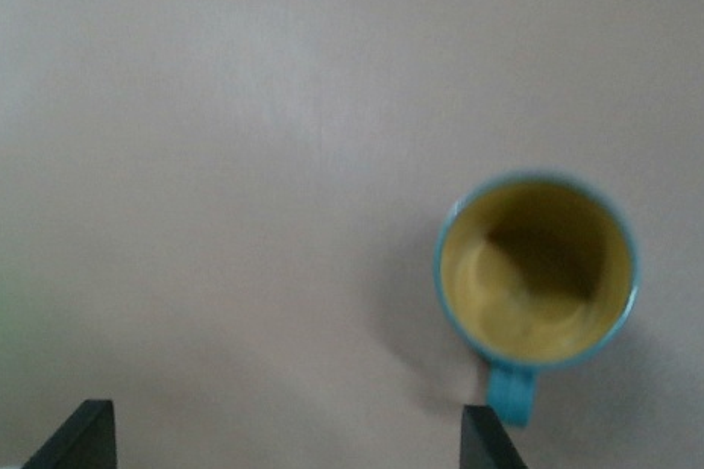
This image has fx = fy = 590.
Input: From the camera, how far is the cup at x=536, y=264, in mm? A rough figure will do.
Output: 328 mm
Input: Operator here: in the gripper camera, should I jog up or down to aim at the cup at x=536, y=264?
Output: up
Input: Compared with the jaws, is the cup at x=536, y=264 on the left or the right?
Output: right
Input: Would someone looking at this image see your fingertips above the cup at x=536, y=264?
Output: no
